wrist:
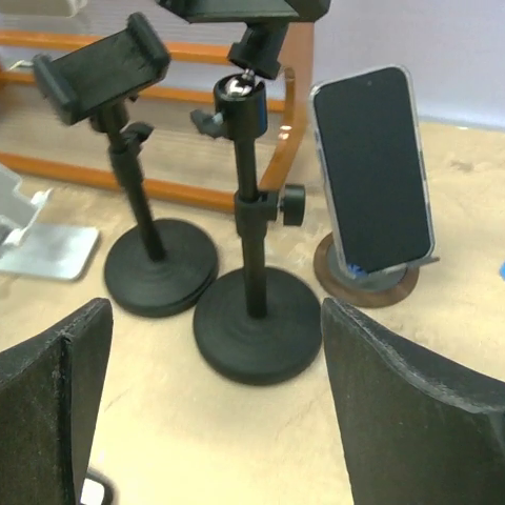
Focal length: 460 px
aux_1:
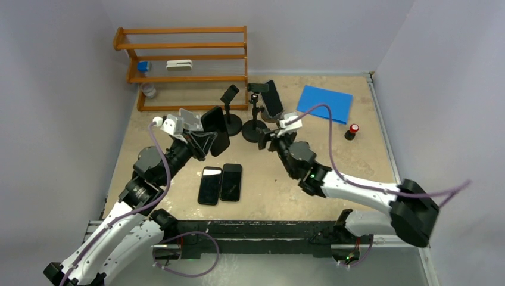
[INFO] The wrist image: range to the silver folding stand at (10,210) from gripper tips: 13.5 in.
